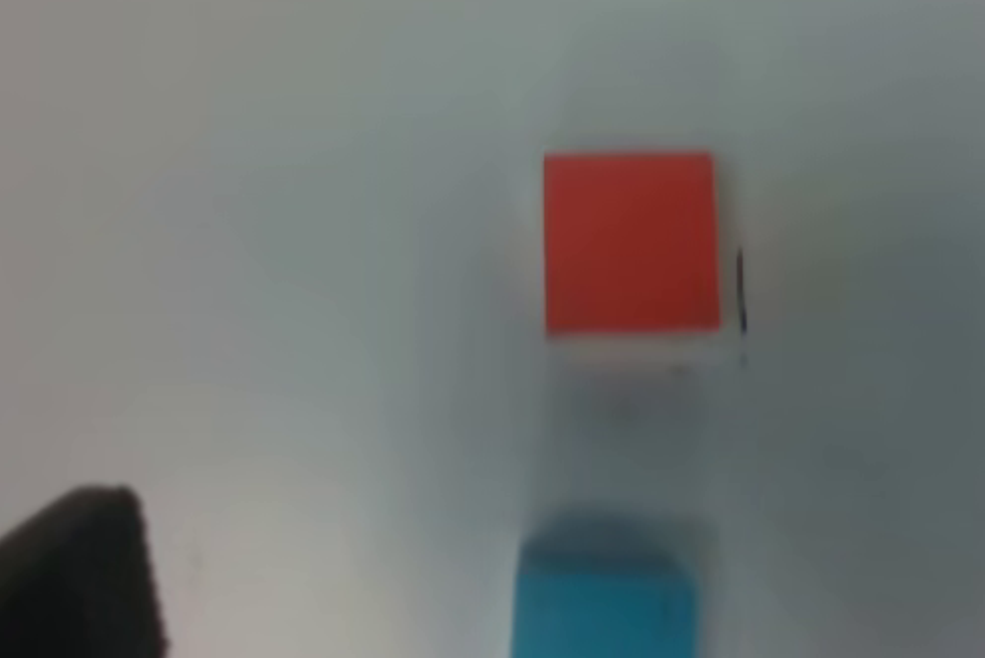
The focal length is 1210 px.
Question: Must the end effector translate rightward to align with the red block at column 634, row 245?
Answer: yes

Question: The red block at column 634, row 245: how far in front of the fingers, along the direction the hand points?
Answer: ~149 mm

Question: How far in front of the end effector tip, along its axis, is the blue block at column 606, row 619?
Answer: ~109 mm

